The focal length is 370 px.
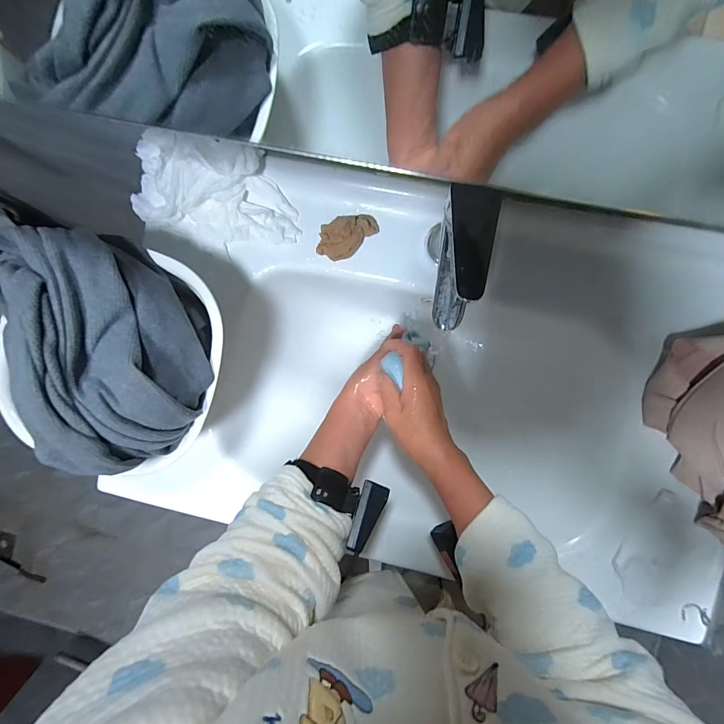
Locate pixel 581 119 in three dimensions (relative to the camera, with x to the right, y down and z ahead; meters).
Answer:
(0.271, -0.299, 0.450)

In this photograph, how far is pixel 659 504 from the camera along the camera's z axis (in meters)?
0.434

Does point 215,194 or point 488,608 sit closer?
point 488,608

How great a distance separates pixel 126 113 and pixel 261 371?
0.313 meters

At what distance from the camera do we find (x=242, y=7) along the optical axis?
32.1 cm

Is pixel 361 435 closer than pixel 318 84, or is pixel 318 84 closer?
pixel 361 435

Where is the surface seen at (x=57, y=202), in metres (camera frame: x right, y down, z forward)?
(-0.823, -0.431, 0.986)

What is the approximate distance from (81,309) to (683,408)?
62.4 centimetres

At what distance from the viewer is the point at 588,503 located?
1.473ft

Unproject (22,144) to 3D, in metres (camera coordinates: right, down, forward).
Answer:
(-0.574, -0.367, 0.616)

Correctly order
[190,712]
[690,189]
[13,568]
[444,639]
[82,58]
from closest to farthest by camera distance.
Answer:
[190,712] < [444,639] < [82,58] < [690,189] < [13,568]

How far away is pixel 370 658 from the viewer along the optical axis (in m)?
0.259

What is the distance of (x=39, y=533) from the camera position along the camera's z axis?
52.36 inches

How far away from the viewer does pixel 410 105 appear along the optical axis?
400 mm

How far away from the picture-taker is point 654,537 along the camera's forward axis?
435 millimetres

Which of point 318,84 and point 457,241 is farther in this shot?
point 318,84

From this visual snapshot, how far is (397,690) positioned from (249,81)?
0.513 meters

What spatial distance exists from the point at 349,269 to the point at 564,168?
12.26 inches

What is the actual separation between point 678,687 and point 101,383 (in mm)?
727

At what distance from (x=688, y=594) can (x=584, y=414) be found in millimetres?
237

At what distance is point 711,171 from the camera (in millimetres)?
423

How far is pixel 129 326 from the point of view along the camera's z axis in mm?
333

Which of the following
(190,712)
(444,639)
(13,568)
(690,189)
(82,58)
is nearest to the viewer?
(190,712)
